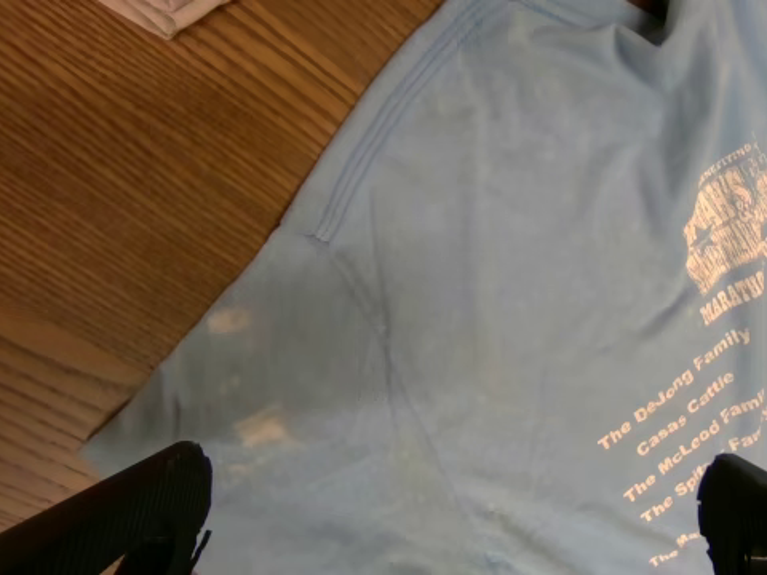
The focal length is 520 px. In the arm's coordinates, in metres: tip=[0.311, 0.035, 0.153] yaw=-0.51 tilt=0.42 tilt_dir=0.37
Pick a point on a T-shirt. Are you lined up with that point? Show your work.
T-shirt: pixel (604, 277)
Where the gripper would land: (366, 315)
Error right in the image ≈ 0.123 m
Error up in the image ≈ 0.015 m
Image right, in the arm's axes = (cos(yaw), sin(yaw)) = (cos(-0.51), sin(-0.51)) = (0.873, -0.488)
Image up, in the arm's axes = (-sin(yaw), cos(yaw)) = (0.488, 0.873)
Move = error right × image right + error up × image up = 0.123 × (0.873, -0.488) + 0.015 × (0.488, 0.873) = (0.115, -0.047) m
New position = tip + move = (0.311, 0.035) + (0.115, -0.047) = (0.426, -0.012) m
Length of the move = √(0.115² + (-0.047)²) = 0.124 m
Lined up (within 0.02 m)? 0.124 ≥ 0.02, so no
